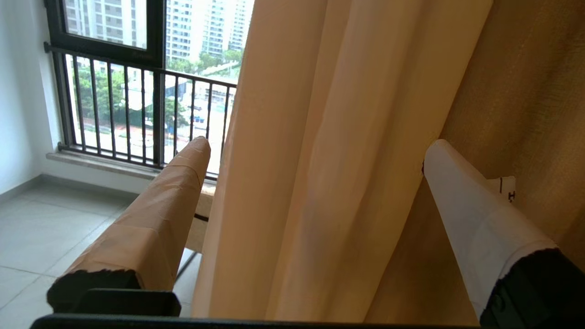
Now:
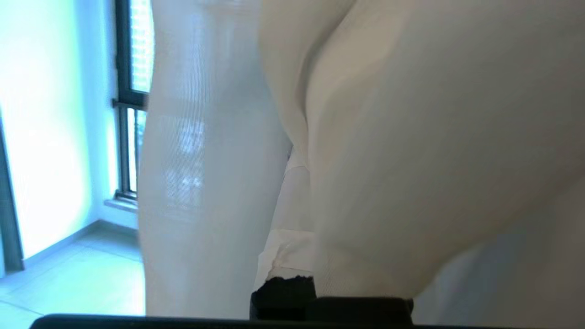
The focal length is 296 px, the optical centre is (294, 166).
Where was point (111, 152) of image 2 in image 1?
[49, 102]
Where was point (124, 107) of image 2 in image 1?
[60, 52]
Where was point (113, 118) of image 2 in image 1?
[47, 64]
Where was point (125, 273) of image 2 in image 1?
[78, 224]
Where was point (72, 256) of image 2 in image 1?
[16, 210]
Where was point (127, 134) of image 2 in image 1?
[67, 82]
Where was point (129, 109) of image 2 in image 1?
[67, 55]
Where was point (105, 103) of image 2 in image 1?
[37, 46]
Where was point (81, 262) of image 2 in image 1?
[27, 215]
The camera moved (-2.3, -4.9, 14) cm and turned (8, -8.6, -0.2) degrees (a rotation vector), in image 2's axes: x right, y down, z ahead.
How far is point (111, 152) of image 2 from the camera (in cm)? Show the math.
Match in image 1: (49, 102)
Lens distortion: small
With the camera's turn undone = (49, 102) rotated by (-8, 8.6, 0.2) degrees = (120, 148)
Disparity in x = 120 - 111 = 9 px, too small to triangulate
Depth ≈ 228.2 cm
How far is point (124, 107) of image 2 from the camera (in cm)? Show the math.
Match in image 1: (60, 52)
Lens distortion: small
With the camera's turn undone = (60, 52) rotated by (-8, 8.6, 0.2) degrees = (133, 105)
Disparity in x = 133 - 124 = 9 px, too small to triangulate
Depth ≈ 223.2 cm
